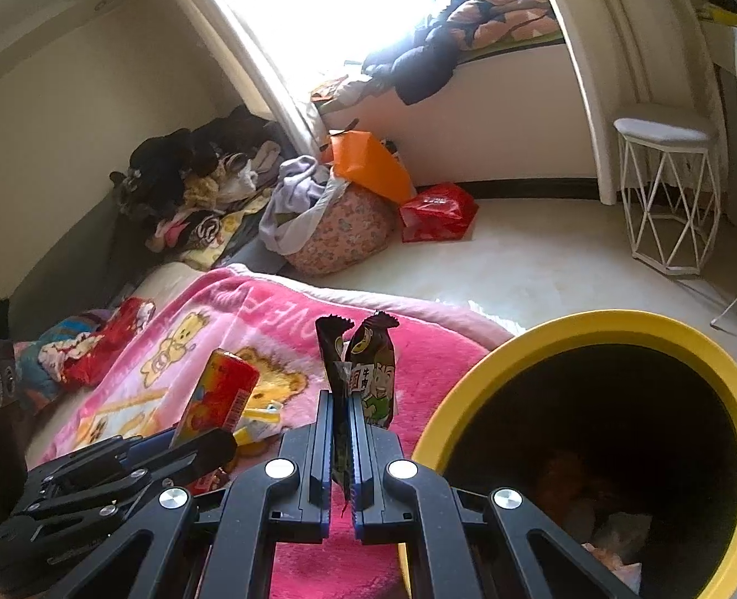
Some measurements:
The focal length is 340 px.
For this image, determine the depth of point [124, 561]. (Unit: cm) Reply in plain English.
Point [124, 561] sits about 3.9 cm away.

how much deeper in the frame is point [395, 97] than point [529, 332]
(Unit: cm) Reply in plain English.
Roughly 112.0 cm farther from the camera.

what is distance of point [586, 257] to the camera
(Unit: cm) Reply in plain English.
The depth is 95.9 cm.

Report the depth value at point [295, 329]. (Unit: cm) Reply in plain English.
I'd estimate 44.1 cm.

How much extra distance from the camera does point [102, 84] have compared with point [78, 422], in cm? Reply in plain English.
Roughly 96.5 cm farther from the camera.

